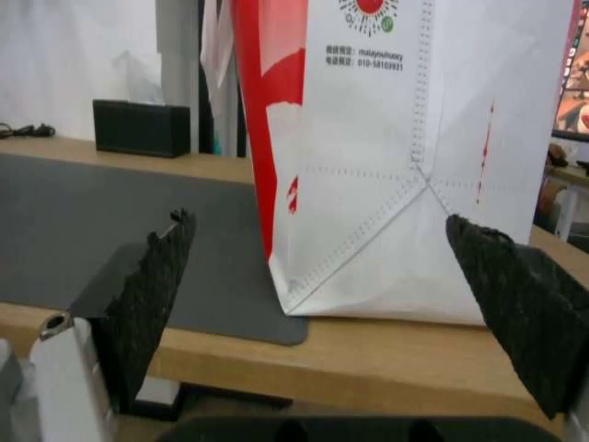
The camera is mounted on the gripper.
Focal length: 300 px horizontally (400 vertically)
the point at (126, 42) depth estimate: 81.1 centimetres
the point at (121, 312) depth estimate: 7.9 centimetres
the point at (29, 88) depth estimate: 86.4 centimetres
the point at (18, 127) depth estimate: 89.5 centimetres
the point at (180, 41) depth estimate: 91.2 centimetres
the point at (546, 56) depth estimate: 21.1 centimetres
